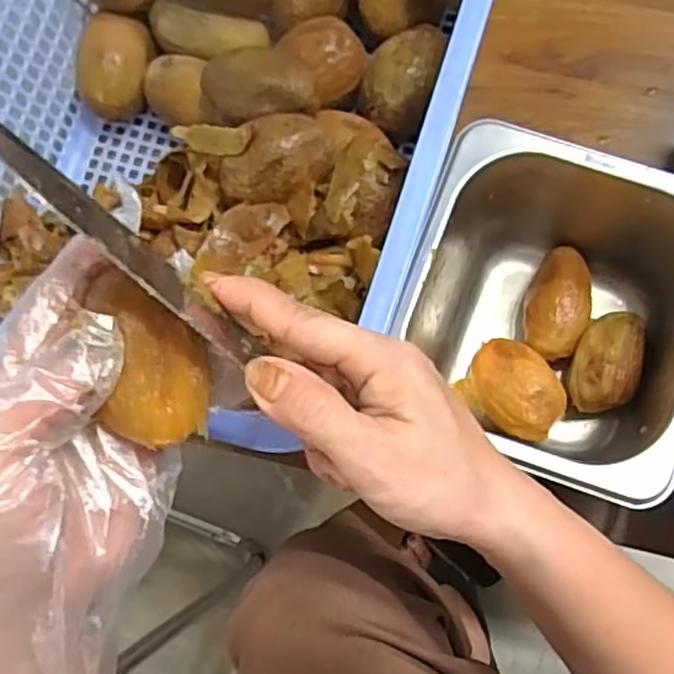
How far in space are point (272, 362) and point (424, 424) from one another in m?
0.057

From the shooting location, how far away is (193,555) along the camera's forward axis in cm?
92.6

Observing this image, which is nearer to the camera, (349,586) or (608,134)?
(349,586)

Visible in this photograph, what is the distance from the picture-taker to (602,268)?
1.444 feet

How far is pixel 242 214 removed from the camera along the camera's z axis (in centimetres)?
43.0

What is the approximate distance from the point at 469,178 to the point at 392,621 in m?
0.269

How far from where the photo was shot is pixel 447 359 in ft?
1.433

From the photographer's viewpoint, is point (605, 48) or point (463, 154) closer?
point (463, 154)

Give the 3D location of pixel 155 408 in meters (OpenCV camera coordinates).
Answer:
(-0.063, 0.028, 0.266)

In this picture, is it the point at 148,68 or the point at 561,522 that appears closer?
the point at 561,522

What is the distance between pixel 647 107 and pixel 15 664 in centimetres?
47.5

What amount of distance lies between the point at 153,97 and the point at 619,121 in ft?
1.001

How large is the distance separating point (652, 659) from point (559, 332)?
0.200 m

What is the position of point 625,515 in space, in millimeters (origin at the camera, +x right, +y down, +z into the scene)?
(177, 110, 396)

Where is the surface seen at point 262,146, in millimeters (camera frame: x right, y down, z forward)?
(-36, -101, 422)

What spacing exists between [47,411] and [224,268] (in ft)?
0.634

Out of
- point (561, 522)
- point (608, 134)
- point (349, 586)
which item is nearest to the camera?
point (561, 522)

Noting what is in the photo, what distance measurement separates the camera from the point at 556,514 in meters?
0.257

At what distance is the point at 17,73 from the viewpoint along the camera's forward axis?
1.627 ft

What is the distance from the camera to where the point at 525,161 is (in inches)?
15.05

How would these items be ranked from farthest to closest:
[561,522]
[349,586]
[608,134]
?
[608,134]
[349,586]
[561,522]

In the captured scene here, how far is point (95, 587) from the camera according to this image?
0.879 ft

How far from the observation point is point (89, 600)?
26.7cm
